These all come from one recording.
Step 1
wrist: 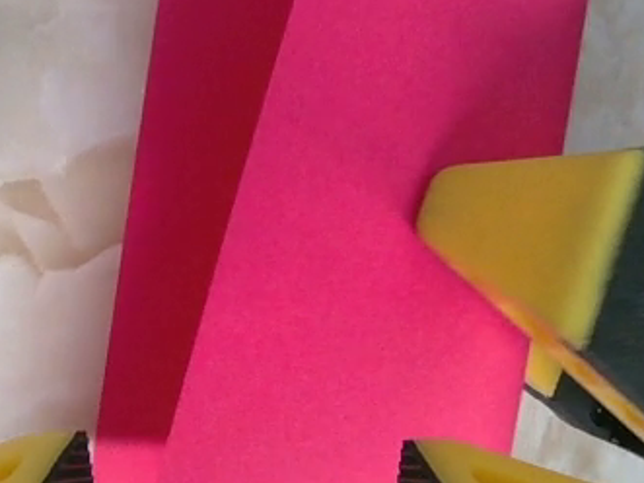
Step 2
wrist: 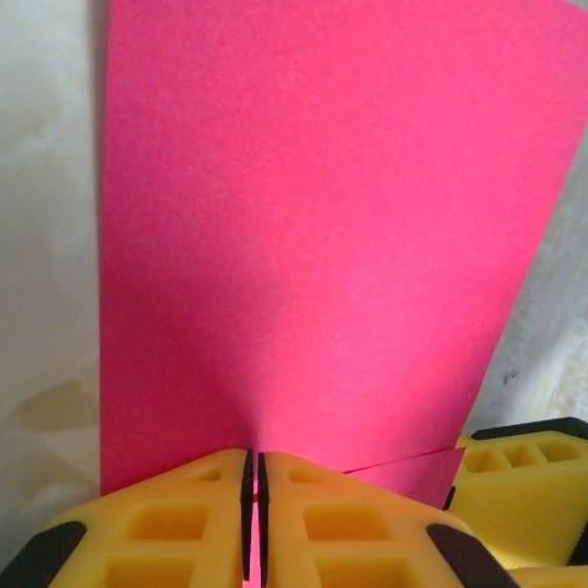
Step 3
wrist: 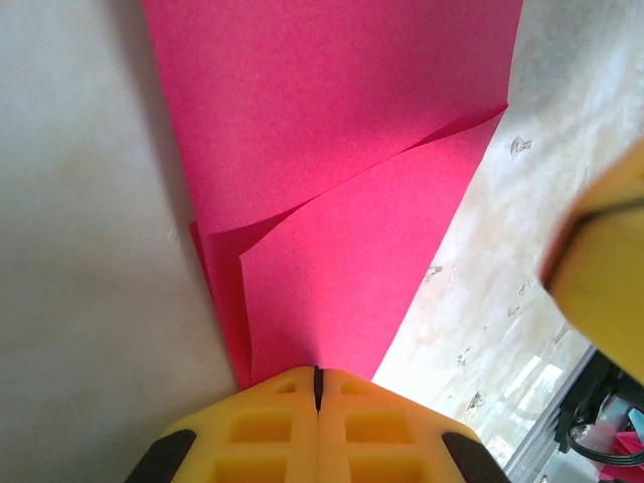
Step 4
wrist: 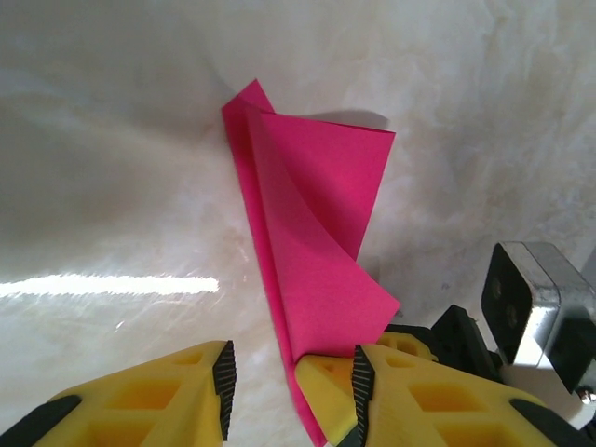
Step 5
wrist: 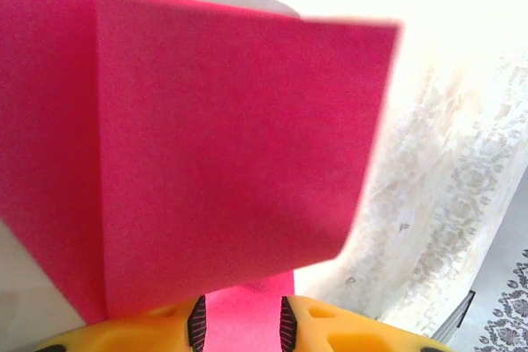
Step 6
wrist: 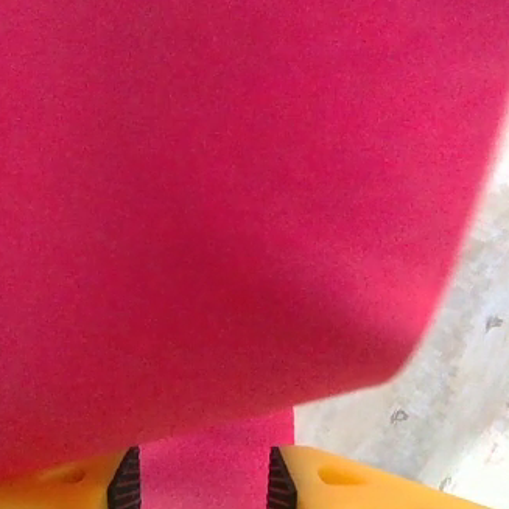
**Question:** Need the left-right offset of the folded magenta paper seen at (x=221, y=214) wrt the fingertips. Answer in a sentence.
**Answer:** In the left-right direction, the folded magenta paper seen at (x=221, y=214) is displaced from the claw by 3 mm to the right.

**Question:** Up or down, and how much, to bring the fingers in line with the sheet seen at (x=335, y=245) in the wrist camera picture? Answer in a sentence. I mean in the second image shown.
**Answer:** In the tool frame, the up-or-down offset from the tool line to the sheet seen at (x=335, y=245) is 41 mm up.

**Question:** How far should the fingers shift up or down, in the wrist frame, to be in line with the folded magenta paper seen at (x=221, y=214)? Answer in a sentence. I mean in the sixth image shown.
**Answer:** In the end effector frame, the vertical misalignment between the approach axis and the folded magenta paper seen at (x=221, y=214) is 39 mm up.

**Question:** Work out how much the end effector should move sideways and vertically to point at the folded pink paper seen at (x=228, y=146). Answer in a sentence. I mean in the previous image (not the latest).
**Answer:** Lining the jaws up with the folded pink paper seen at (x=228, y=146) requires a translation of 3 mm to the left and 46 mm up.

